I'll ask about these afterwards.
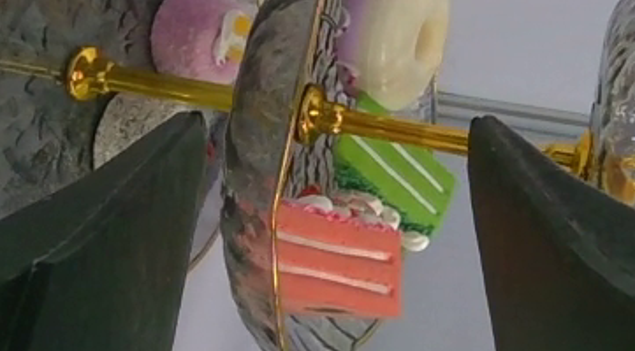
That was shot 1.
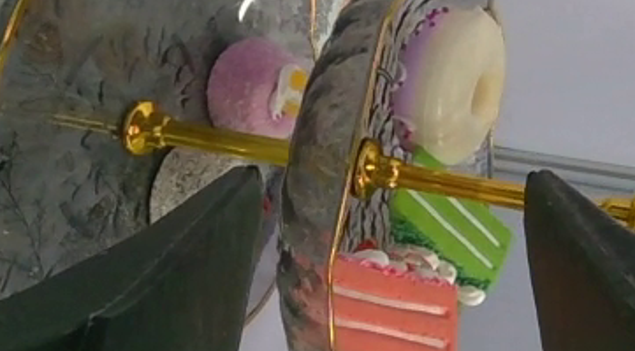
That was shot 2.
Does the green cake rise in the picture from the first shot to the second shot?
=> no
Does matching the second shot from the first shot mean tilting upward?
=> yes
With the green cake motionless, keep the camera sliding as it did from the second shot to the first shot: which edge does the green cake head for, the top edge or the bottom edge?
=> the top edge
